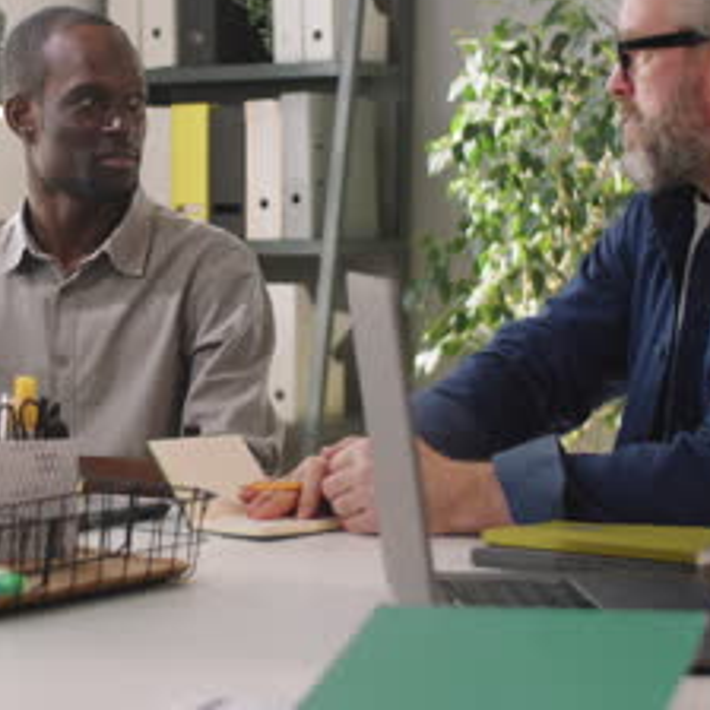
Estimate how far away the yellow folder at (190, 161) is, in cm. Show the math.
Edges: (190, 104), (190, 218)
Physical span ≈ 28.6 cm
Span in pixels = 218 − 104 = 114 px
Focal length ≈ 1800 px
Distance = focal length × physical span ÷ span in pixels = 1800 × 28.6 ÷ 114 = 451.6 cm
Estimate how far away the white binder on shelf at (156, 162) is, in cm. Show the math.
Edges: (157, 107), (156, 200)
Physical span ≈ 23.7 cm
Span in pixels = √((157 − 156)² + (200 − 107)²) = 93 px
Distance = focal length × physical span ÷ span in pixels = 1800 × 23.7 ÷ 93 = 458.7 cm
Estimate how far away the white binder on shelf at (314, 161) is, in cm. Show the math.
Edges: (315, 93), (319, 237)
Physical span ≈ 35.7 cm
Span in pixels = √((319 − 315)² + (237 − 93)²) = 144 px
Distance = focal length × physical span ÷ span in pixels = 1800 × 35.7 ÷ 144 = 446.3 cm
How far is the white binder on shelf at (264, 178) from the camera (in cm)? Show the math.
Edges: (264, 98), (264, 239)
Physical span ≈ 35.2 cm
Span in pixels = 239 − 98 = 141 px
Distance = focal length × physical span ÷ span in pixels = 1800 × 35.2 ÷ 141 = 449.4 cm
